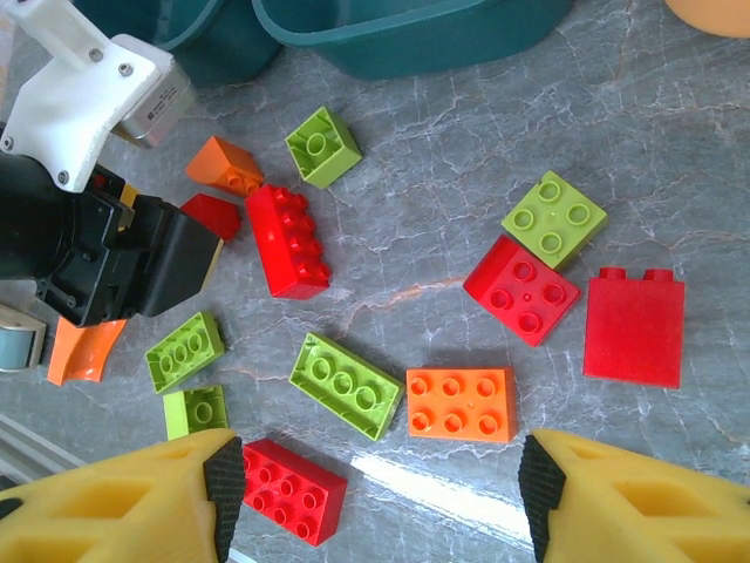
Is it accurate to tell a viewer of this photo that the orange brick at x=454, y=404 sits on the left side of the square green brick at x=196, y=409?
no
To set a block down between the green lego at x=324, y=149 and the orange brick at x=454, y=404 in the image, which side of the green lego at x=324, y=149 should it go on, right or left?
right
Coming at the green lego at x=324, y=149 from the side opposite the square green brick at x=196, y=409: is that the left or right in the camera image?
right
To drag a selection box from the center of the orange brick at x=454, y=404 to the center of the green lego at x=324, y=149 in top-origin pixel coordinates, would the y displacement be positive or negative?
negative
